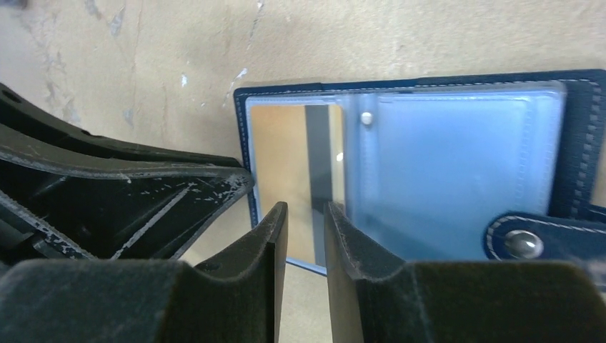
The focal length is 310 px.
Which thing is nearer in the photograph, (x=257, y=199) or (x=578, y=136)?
(x=578, y=136)

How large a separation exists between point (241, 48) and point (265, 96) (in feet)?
0.100

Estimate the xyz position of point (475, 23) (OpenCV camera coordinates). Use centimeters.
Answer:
(5.9, -5.5, 10.9)

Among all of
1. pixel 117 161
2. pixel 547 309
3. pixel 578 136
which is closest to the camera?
pixel 547 309

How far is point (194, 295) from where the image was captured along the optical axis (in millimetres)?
42

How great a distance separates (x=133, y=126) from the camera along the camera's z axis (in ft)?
0.837

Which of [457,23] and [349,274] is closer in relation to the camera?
[349,274]

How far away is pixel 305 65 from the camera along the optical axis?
152 millimetres

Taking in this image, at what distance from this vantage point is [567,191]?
4.07 inches

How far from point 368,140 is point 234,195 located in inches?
3.14

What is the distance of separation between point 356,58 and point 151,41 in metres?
0.158

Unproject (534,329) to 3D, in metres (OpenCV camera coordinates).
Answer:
(0.022, 0.015, 0.030)

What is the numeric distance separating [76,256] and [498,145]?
171 mm

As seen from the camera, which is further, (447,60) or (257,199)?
(257,199)

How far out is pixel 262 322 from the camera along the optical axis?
0.079m

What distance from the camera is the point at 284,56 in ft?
0.516

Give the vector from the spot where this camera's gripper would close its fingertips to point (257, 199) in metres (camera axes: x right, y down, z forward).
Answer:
(-0.029, -0.002, 0.038)

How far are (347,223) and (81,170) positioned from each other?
10.5cm

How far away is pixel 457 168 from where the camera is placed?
120mm

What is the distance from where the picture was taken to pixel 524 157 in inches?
4.22

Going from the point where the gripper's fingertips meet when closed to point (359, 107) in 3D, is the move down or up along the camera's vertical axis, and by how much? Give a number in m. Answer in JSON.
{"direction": "up", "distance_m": 0.046}

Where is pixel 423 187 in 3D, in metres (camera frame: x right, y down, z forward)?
(0.048, 0.004, 0.129)

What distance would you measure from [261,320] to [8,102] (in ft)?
0.474

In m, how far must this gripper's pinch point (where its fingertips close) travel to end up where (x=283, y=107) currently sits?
0.053

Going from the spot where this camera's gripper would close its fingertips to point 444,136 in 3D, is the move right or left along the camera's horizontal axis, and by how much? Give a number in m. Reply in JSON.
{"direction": "right", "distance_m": 0.054}

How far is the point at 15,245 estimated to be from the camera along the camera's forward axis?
11.8 centimetres

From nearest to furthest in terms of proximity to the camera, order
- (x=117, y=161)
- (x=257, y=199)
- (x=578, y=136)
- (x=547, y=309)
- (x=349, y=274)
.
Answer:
(x=547, y=309), (x=349, y=274), (x=578, y=136), (x=117, y=161), (x=257, y=199)
